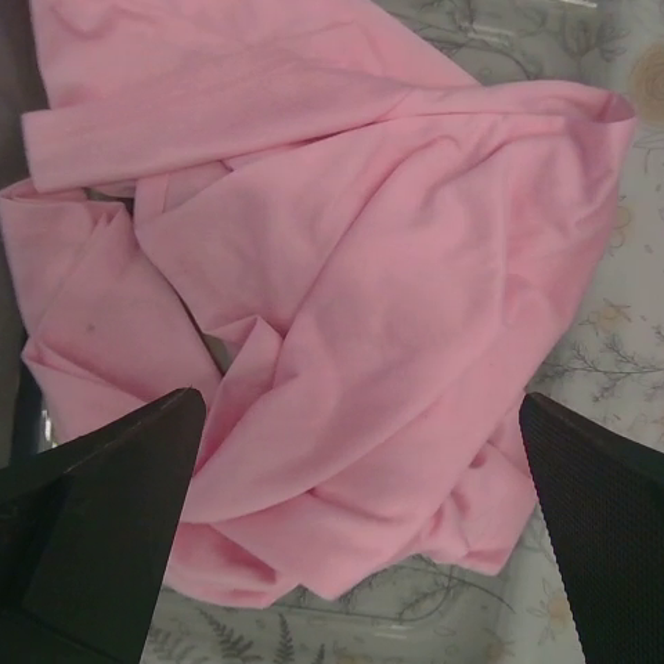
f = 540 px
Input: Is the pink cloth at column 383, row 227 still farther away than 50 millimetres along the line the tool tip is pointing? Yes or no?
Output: Yes.
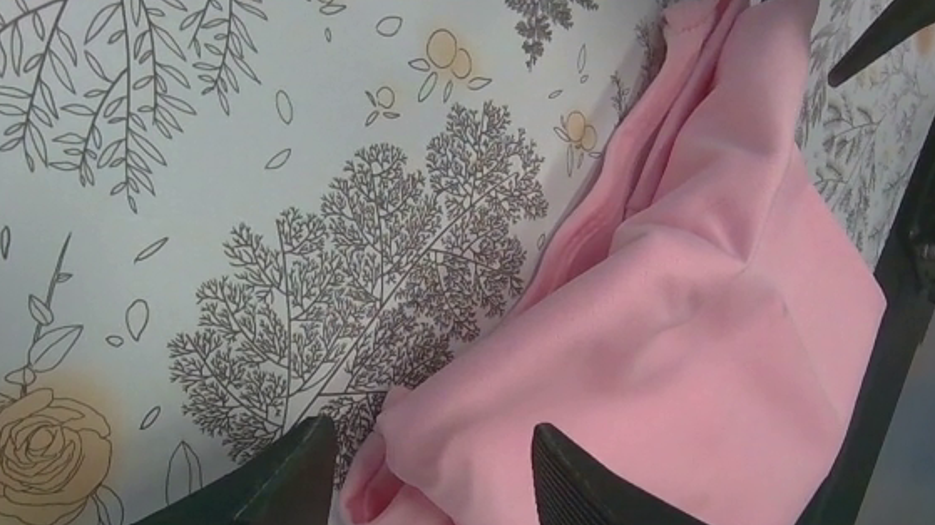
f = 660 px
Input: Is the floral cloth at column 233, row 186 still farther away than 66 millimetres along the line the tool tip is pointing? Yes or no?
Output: No.
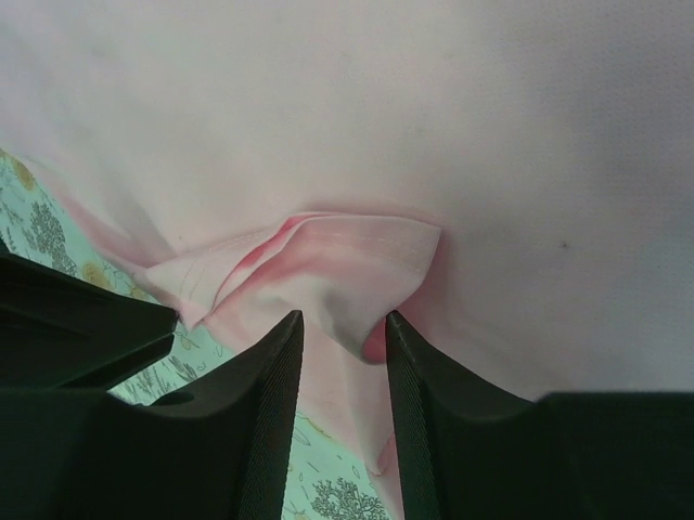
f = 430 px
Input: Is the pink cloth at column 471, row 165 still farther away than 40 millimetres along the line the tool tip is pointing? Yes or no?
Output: No.
